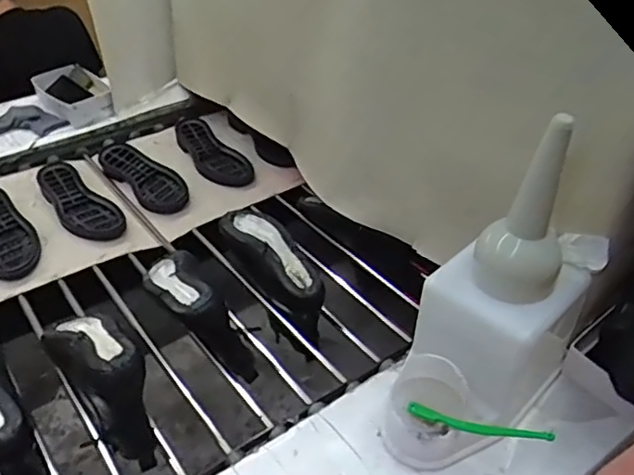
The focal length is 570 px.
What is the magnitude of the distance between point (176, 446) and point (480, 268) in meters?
0.546

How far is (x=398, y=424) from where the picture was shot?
602 millimetres

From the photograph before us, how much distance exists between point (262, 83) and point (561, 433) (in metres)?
0.687

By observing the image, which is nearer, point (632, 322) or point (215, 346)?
point (632, 322)

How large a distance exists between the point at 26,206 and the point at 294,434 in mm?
685

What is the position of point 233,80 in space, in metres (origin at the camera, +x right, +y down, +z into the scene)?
(-0.155, -0.290, 1.057)

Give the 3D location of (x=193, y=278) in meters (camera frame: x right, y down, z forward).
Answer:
(-0.169, 0.056, 0.782)

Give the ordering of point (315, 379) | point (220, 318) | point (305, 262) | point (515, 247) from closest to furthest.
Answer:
point (515, 247) → point (220, 318) → point (305, 262) → point (315, 379)

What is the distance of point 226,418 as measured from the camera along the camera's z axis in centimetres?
88.3

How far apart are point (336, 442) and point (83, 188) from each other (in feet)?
2.260

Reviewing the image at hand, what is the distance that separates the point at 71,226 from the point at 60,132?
293 mm

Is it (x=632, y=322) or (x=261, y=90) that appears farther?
(x=261, y=90)

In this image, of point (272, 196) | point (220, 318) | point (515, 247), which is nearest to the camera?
point (515, 247)

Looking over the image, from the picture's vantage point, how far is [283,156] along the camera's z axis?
3.575 ft

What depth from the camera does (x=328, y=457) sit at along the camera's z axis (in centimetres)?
62.9

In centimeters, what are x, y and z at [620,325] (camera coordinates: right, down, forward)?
(34.1, 9.8, 64.5)

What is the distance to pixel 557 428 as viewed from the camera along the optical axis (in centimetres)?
65.2

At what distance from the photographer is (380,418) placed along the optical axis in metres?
0.661

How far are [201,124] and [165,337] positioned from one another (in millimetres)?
460

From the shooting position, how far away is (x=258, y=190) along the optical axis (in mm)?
1074

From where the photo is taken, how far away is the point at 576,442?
0.634 meters

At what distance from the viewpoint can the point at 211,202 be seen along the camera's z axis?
104.7 cm

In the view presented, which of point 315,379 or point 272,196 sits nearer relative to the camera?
point 315,379
